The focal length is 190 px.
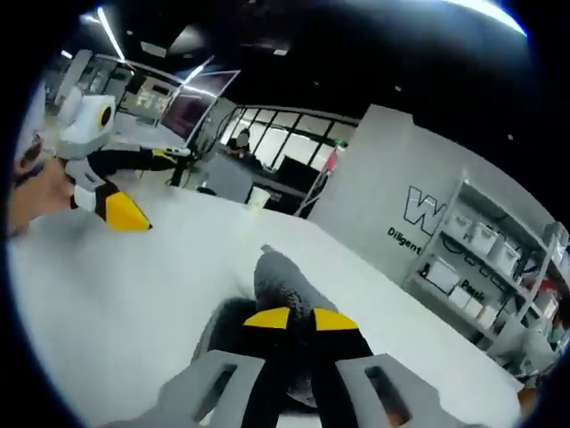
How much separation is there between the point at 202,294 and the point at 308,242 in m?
0.505

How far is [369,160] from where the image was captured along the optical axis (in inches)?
99.31

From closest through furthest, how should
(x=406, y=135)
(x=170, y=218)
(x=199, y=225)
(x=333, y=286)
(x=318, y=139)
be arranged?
(x=170, y=218) → (x=199, y=225) → (x=333, y=286) → (x=406, y=135) → (x=318, y=139)

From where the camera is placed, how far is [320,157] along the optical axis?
374.1 centimetres

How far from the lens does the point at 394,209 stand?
7.522 feet

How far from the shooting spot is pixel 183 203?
0.444 metres

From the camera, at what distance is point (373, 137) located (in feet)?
8.155

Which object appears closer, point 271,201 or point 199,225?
point 199,225

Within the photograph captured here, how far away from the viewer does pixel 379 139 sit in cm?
243.5

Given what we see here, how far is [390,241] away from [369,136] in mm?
1585

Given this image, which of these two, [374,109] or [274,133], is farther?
[274,133]

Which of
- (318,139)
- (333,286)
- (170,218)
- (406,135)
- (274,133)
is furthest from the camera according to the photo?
(274,133)

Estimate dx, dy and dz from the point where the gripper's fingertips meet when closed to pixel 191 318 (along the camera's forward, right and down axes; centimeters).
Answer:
(5.4, -13.7, 6.1)

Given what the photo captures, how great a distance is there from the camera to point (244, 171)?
7.077 ft

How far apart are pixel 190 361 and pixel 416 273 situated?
199.4 centimetres

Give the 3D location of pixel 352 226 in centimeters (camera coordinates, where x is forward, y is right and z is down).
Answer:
(261.3, 81.8, 6.2)

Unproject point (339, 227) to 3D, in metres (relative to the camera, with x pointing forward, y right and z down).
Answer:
(2.718, 0.658, 0.077)

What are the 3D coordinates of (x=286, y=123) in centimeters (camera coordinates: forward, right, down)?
(441.8, -22.2, -256.7)

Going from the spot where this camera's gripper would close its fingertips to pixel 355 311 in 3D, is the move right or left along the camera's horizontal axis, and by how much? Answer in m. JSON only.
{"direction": "right", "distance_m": 0.130}

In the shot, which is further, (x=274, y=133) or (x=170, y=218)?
(x=274, y=133)

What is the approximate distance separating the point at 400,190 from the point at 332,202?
3.378 feet

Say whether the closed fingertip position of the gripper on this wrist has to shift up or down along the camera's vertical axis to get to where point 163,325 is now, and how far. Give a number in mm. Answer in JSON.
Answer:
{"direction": "down", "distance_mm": 59}

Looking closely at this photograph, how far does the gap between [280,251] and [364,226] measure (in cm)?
224.5

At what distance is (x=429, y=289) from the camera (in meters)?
1.465

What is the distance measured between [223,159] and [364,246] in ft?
7.541

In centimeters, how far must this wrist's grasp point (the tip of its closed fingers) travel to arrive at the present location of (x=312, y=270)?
37.3

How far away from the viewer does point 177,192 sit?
1.602 ft
